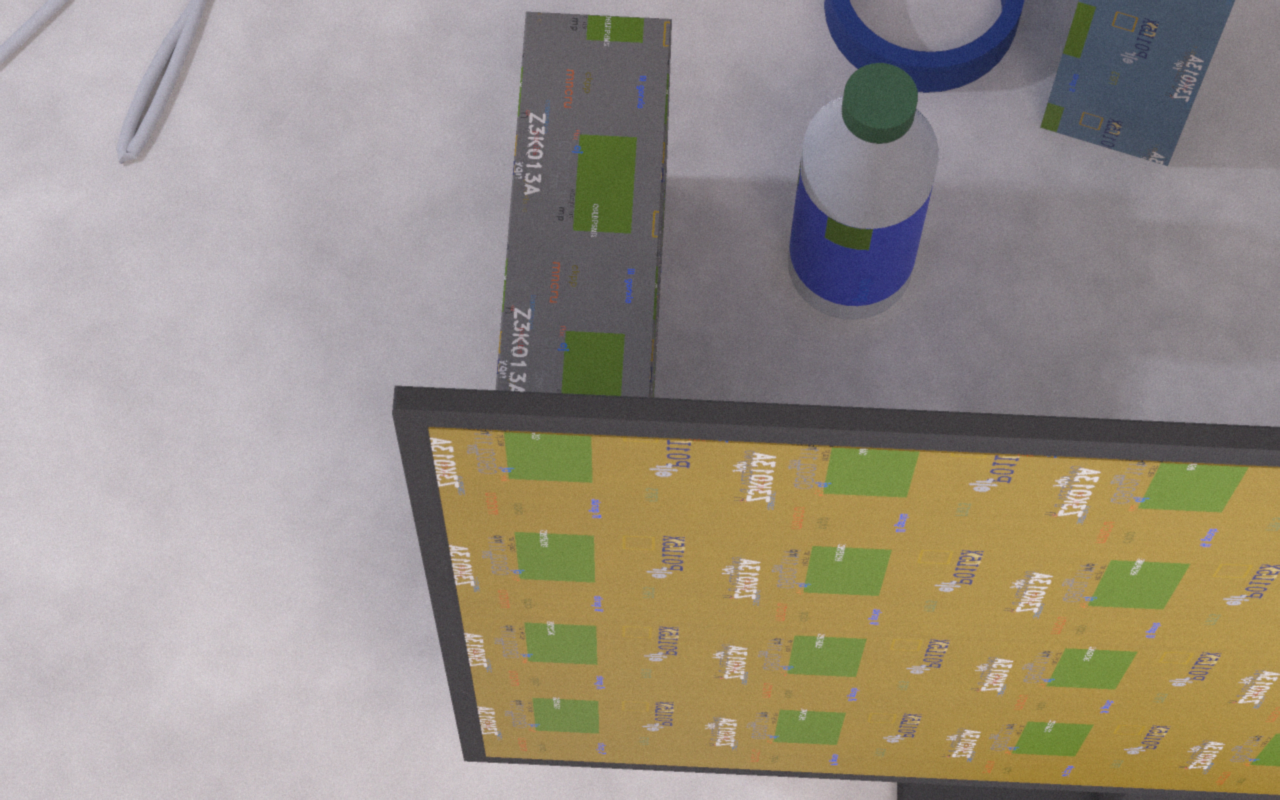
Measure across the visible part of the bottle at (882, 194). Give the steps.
Physical size ≈ 5.6 cm
Opposite edges: (798, 178), (928, 204)
Size in pixels = √((928 − 798)² + (204 − 178)²) = 133 px
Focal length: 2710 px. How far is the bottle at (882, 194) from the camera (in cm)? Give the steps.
Distance = focal length × physical size / size in pixels = 2710 × 5.6 / 133 = 114.1 cm
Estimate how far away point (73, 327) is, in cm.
122.1
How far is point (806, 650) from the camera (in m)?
0.873
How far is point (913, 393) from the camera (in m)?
1.211
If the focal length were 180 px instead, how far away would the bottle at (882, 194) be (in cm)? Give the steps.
Distance = focal length × physical size / size in pixels = 180 × 5.6 / 133 = 7.6 cm
